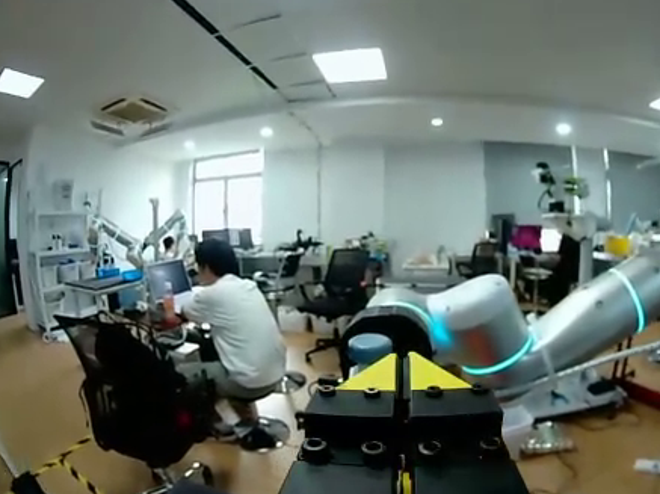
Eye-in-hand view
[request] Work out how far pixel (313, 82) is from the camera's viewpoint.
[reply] roughly 297.4 cm
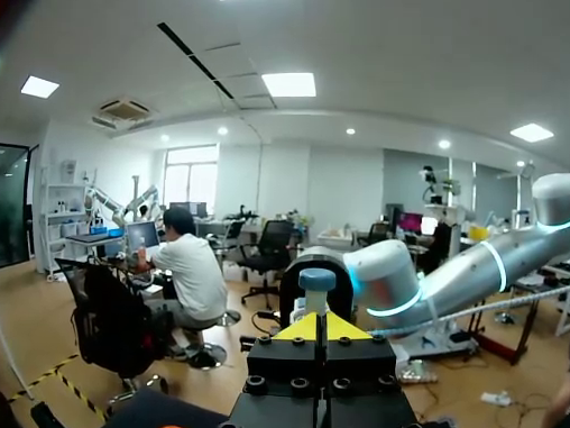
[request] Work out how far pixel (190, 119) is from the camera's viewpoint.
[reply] roughly 358.4 cm
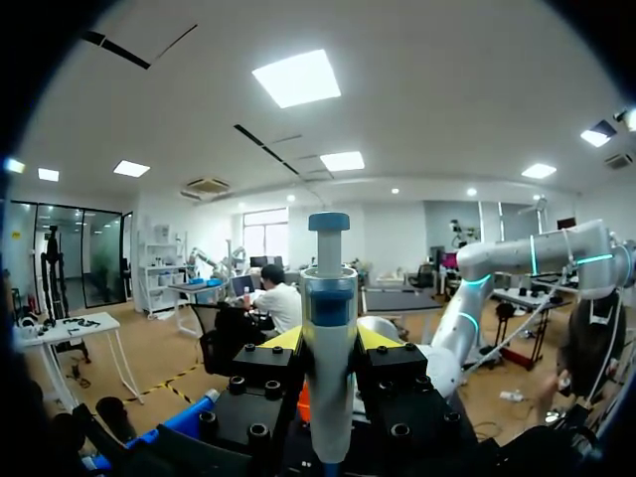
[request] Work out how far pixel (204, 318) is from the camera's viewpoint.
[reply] roughly 120.5 cm
